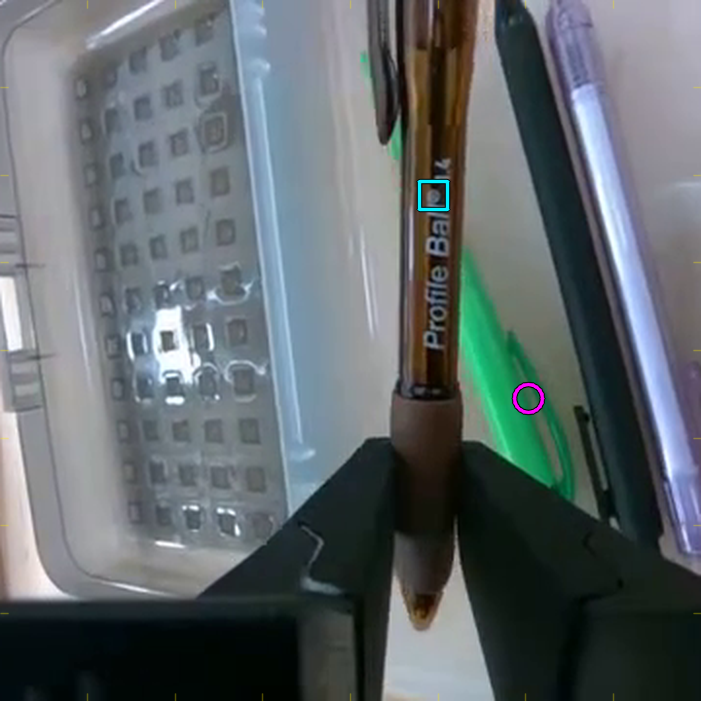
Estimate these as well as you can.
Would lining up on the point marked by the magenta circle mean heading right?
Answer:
yes
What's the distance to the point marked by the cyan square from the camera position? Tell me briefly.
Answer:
Its depth is about 8.8 cm.
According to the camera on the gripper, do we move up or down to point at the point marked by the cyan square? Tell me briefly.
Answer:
Up.
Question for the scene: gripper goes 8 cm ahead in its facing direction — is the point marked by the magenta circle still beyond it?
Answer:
no
